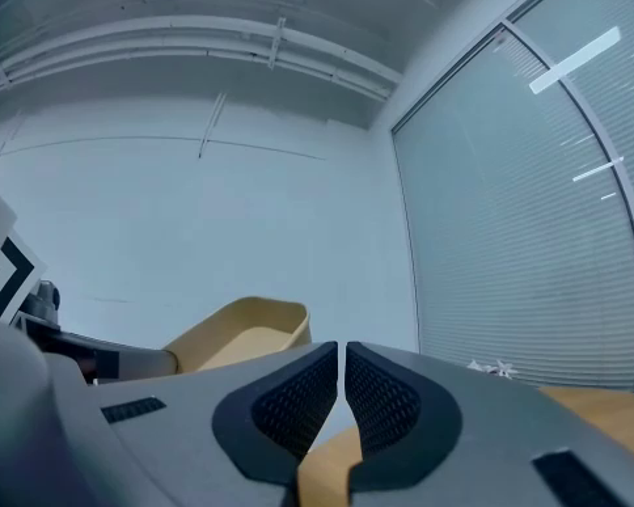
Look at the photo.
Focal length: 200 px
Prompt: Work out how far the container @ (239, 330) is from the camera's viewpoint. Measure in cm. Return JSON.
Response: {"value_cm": 21.9}

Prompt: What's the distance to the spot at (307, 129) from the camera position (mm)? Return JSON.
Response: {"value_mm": 1359}

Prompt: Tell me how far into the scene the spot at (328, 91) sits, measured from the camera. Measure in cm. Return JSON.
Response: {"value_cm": 151.8}

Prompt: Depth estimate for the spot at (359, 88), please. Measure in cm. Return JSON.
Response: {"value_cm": 121.3}

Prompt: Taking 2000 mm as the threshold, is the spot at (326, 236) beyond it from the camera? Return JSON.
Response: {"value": false}

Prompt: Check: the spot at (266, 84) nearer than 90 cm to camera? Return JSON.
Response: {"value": false}

